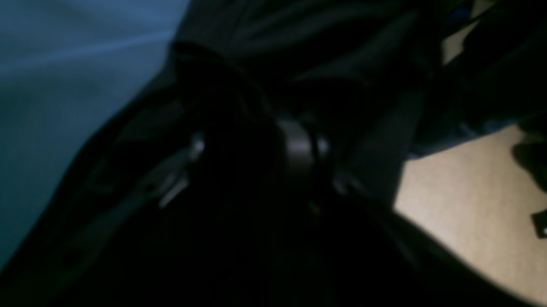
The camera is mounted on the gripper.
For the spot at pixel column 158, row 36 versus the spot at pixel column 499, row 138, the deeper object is the spot at pixel column 499, row 138.
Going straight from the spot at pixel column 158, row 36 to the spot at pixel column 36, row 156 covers 4 inches.
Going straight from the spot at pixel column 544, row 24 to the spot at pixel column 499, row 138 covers 42 inches.
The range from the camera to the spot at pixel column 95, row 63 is 7 inches.
